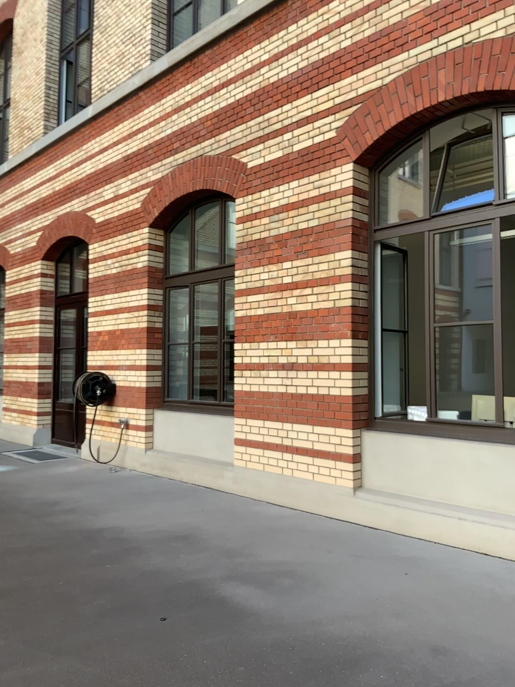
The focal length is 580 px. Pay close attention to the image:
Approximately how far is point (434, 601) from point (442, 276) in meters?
2.53

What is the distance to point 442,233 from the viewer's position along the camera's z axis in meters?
4.73

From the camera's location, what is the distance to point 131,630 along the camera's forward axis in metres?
2.99

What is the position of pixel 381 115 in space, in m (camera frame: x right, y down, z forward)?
(1.04, -1.92, 4.91)

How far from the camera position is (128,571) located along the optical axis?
3.78 meters

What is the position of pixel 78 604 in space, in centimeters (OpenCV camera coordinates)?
(-104, 151, 332)

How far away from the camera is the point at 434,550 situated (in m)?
4.11

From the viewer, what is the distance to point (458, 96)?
4.37 metres

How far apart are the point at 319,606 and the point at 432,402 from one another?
2.12 m

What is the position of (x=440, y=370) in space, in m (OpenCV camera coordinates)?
(1.49, 0.24, 4.76)

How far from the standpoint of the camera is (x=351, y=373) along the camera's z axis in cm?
496

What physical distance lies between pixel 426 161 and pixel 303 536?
10.8 feet

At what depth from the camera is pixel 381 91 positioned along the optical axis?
4.98 m

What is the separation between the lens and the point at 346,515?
4863 millimetres

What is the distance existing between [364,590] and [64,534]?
7.96 feet

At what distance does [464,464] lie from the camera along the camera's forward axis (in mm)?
4379

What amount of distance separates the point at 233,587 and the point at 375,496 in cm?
175
